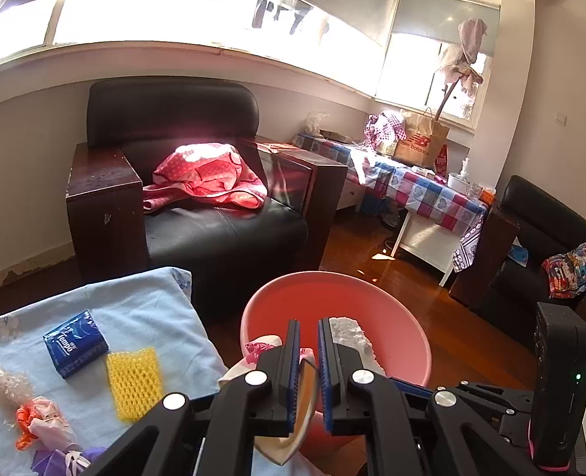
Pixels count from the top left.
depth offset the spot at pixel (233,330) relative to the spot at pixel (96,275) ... 36.1 cm
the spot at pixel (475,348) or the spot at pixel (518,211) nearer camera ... the spot at pixel (475,348)
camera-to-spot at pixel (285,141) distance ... 177.1 cm
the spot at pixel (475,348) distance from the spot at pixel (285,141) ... 169.9 cm
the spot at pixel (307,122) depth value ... 179.1 cm
